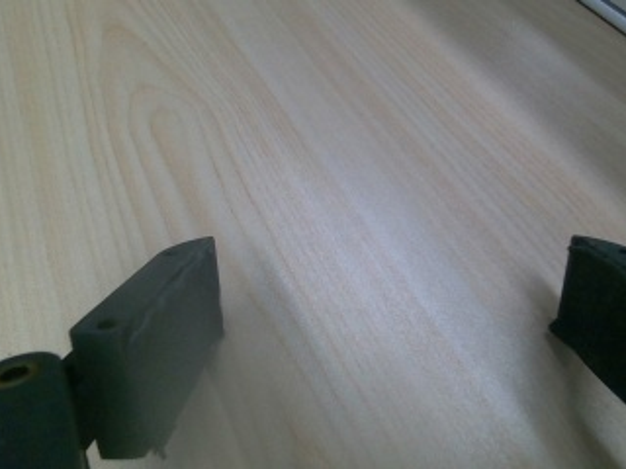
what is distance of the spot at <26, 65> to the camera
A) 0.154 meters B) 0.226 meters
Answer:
A
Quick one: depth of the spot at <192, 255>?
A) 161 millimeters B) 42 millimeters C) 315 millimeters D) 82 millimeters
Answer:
D
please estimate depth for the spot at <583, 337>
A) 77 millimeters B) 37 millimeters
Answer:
A
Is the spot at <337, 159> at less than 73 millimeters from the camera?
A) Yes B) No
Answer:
B
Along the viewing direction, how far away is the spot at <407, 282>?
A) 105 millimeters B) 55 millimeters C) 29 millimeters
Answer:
A
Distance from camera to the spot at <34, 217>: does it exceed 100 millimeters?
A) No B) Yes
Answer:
B
